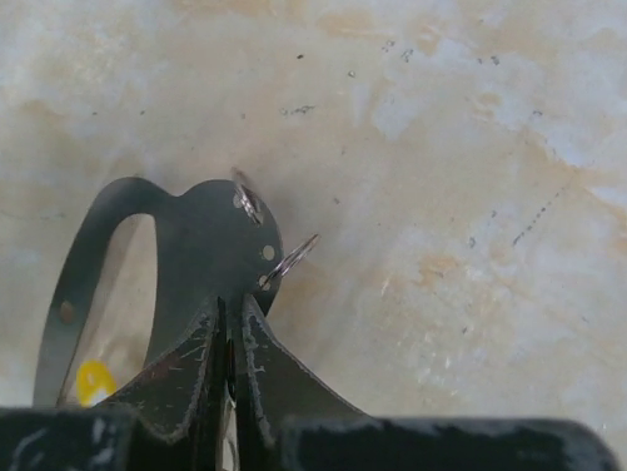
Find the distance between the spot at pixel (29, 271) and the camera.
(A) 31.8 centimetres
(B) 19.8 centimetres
(B) 19.8 centimetres
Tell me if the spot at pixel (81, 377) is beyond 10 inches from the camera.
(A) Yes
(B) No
(B) No
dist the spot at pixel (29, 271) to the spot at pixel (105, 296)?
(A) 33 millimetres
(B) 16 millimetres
(A) 33 millimetres
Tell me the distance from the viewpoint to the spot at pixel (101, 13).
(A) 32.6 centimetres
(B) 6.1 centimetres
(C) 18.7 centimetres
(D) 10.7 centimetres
(C) 18.7 centimetres
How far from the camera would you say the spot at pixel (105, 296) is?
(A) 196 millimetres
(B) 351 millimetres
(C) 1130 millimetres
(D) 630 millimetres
(A) 196 millimetres
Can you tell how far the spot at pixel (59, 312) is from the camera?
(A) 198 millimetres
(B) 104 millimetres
(A) 198 millimetres
